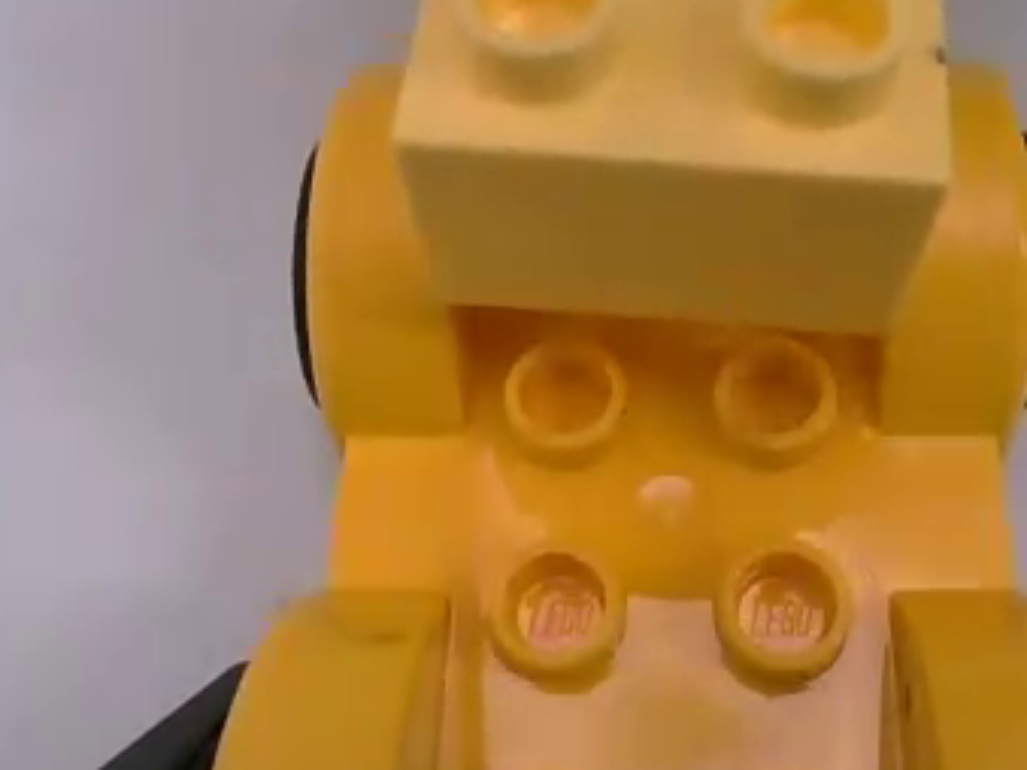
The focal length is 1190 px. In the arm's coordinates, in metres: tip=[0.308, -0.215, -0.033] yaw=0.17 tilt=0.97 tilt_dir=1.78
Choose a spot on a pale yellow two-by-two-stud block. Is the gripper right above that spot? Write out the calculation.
Pale yellow two-by-two-stud block: pixel (671, 177)
Where the gripper would land: (671, 722)
Error right in the picture ≈ 0.003 m
Error up in the picture ≈ 0.023 m
Picture right, in the arm's axes = (cos(yaw), sin(yaw)) = (cos(0.17), sin(0.17)) = (0.986, 0.169)
Picture up, in the arm's axes = (-sin(yaw), cos(yaw)) = (-0.169, 0.986)
Move = error right × picture right + error up × picture up = 0.003 × (0.986, 0.169) + 0.023 × (-0.169, 0.986) = (-0.001, 0.023) m
Target = tip + move = (0.308, -0.215) + (-0.001, 0.023) = (0.307, -0.192) m
Distance to move = √((-0.001)² + 0.023²) = 0.023 m
Lined up (within 0.02 m)? 0.023 ≥ 0.02, so no
